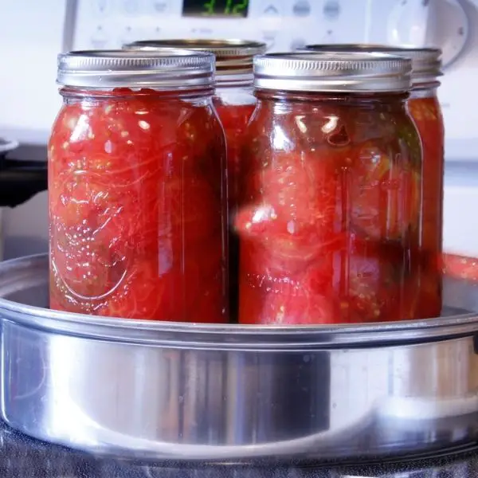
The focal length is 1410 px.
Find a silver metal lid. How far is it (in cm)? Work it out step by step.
Location: (136, 69)
Endpoints: (58, 69), (213, 69)
Span in pixels = 213 − 58 = 155 px
Physical span ≈ 8.5 cm
Depth = focal length × physical span ÷ span in pixels = 1410 × 8.5 ÷ 155 = 77.3 cm
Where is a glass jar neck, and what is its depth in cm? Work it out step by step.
Location: (133, 92)
Endpoints: (60, 92), (213, 92)
Span in pixels = 213 − 60 = 153 px
Physical span ≈ 8.5 cm
Depth = focal length × physical span ÷ span in pixels = 1410 × 8.5 ÷ 153 = 78.3 cm
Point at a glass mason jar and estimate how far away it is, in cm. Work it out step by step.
Location: (230, 115)
Endpoints: (218, 41), (235, 321)
Span in pixels = √((235 − 218)² + (321 − 41)²) = 281 px
Physical span ≈ 17.9 cm
Depth = focal length × physical span ÷ span in pixels = 1410 × 17.9 ÷ 281 = 89.8 cm
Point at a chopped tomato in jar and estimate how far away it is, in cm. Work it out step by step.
Location: (327, 205)
Endpoints: (323, 56), (330, 322)
Span in pixels = √((330 − 323)² + (322 − 56)²) = 266 px
Physical span ≈ 15.0 cm
Depth = focal length × physical span ÷ span in pixels = 1410 × 15.0 ÷ 266 = 79.5 cm
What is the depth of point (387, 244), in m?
0.804
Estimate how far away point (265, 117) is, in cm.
80.9
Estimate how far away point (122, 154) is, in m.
0.785
